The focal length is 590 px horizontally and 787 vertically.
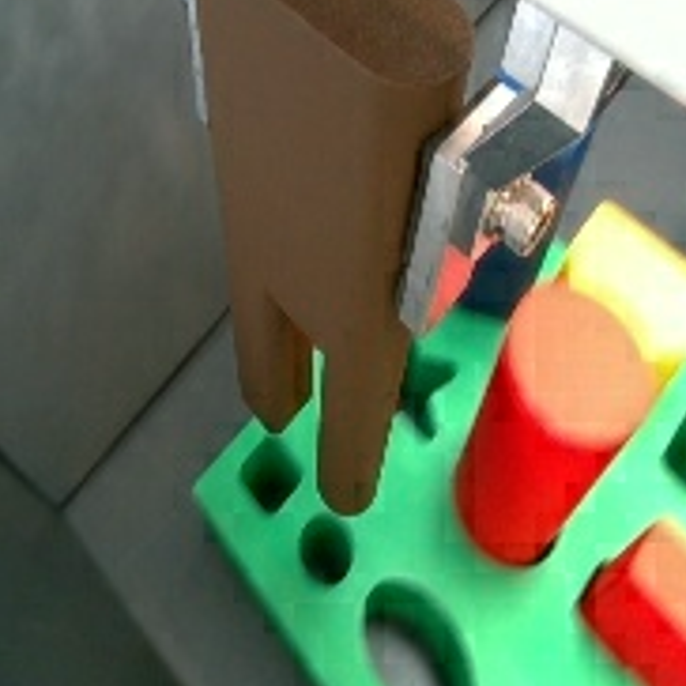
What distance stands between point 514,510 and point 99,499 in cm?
23.4

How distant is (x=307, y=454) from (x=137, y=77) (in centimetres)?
19.8

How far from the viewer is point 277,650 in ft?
1.028

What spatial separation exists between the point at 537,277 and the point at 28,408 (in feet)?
0.942

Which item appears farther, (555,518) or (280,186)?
(555,518)

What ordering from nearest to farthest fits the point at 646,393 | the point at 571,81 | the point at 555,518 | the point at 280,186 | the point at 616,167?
the point at 571,81 < the point at 280,186 < the point at 646,393 < the point at 555,518 < the point at 616,167

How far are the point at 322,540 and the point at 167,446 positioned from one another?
0.111 meters

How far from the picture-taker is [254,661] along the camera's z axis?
311 millimetres

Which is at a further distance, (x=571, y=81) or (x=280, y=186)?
(x=280, y=186)

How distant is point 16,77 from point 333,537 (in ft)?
0.830

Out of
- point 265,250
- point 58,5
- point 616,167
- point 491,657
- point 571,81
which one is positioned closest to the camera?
point 571,81

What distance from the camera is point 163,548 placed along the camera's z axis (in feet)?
1.091

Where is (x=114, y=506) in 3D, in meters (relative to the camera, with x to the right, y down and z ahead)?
(-0.135, 0.073, 0.340)

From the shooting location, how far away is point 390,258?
13.5 centimetres

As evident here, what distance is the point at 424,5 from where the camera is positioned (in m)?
0.112

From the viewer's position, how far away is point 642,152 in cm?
46.8

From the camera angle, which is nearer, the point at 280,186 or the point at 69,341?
the point at 280,186

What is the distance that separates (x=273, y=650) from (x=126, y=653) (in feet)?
0.249

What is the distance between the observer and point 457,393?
0.321m

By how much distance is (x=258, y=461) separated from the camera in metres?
0.314

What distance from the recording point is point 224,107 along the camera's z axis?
147 mm

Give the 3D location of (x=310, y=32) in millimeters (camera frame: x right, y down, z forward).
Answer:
(-6, -44, 110)

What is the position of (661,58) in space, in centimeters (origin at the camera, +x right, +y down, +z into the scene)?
(3.7, -2.5, 7.1)
